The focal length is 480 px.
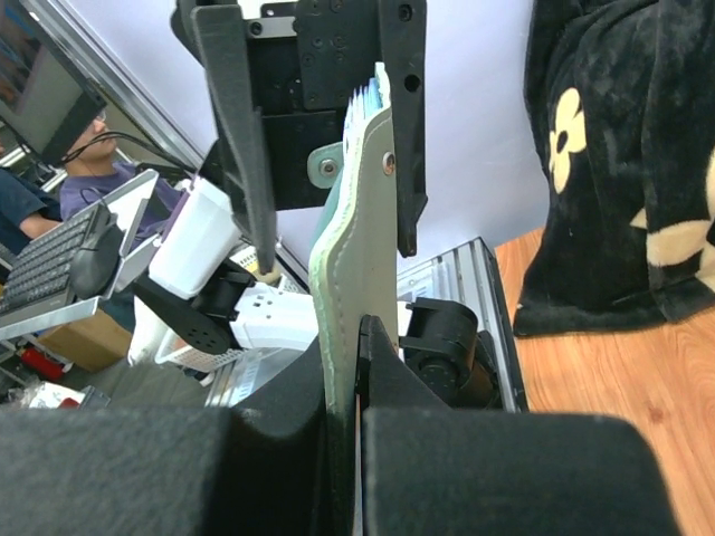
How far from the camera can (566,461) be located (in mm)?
31

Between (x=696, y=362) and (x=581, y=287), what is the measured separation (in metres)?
0.133

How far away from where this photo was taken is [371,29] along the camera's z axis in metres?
0.220

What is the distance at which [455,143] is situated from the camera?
69.4cm

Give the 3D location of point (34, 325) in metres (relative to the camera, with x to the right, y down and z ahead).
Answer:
(-0.418, 0.074, 0.634)

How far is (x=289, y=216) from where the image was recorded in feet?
2.599

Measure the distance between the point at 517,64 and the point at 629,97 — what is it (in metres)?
0.194

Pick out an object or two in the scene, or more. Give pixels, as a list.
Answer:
- green cover (356, 257)

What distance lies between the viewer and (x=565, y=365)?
523 millimetres

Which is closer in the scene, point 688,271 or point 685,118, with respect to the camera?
point 685,118

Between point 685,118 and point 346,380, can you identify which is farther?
point 685,118

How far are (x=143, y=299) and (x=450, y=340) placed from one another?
319mm

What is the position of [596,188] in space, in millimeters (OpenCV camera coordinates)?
(242, -81, 474)

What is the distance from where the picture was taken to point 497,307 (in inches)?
26.41

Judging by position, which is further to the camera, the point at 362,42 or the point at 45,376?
the point at 45,376

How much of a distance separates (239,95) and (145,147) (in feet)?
1.903

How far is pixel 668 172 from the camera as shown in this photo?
0.421 m

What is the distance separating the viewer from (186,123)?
704 mm
